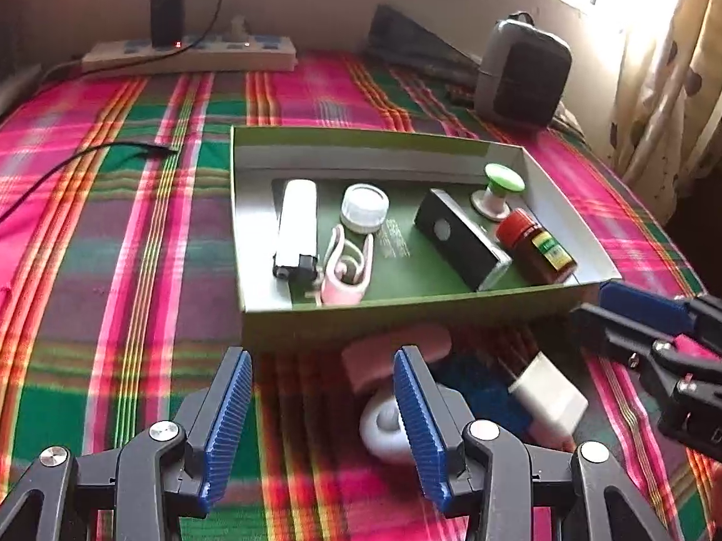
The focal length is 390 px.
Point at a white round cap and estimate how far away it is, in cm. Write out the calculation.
Location: (364, 206)
Edges: (342, 203), (386, 214)
Size in pixels = √((386 − 342)² + (214 − 203)²) = 45 px
Real size ≈ 2.7 cm
Depth = focal length × real size / size in pixels = 390 × 2.7 / 45 = 23.4 cm
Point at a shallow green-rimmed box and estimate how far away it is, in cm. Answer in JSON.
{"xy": [412, 287], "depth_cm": 21.0}
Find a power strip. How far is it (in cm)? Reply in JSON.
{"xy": [259, 54], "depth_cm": 39.4}
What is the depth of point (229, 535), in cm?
11.4
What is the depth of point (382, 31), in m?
0.48
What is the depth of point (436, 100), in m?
0.43
